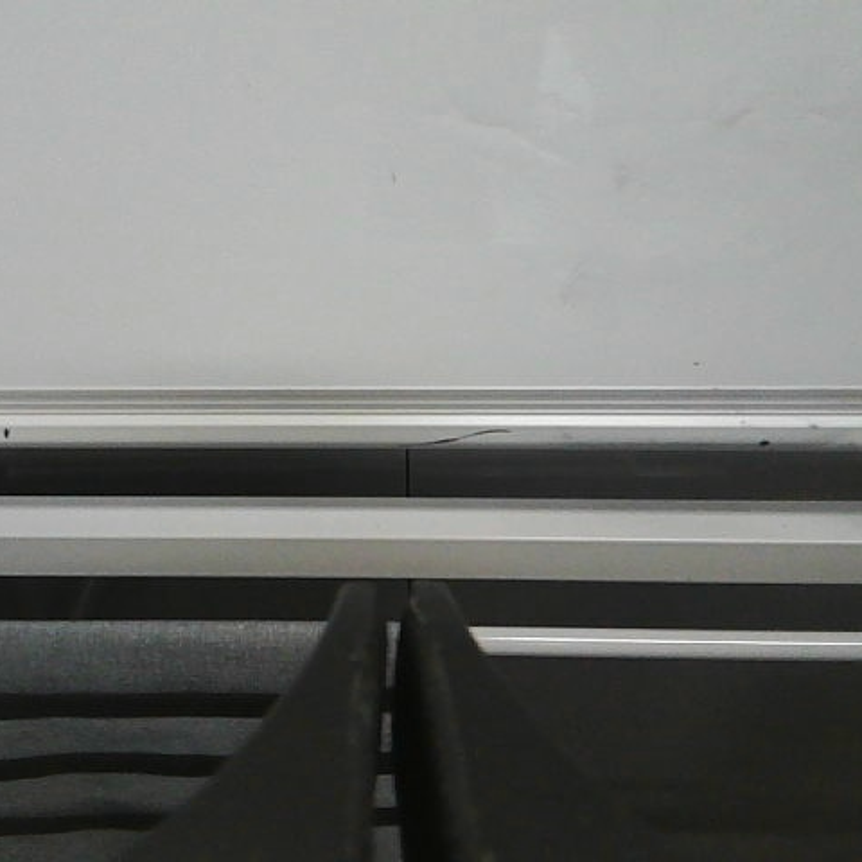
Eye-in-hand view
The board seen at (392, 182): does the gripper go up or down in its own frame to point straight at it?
Up
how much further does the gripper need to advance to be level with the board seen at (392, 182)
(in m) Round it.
Roughly 0.13 m
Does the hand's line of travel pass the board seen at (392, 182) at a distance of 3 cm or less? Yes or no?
No
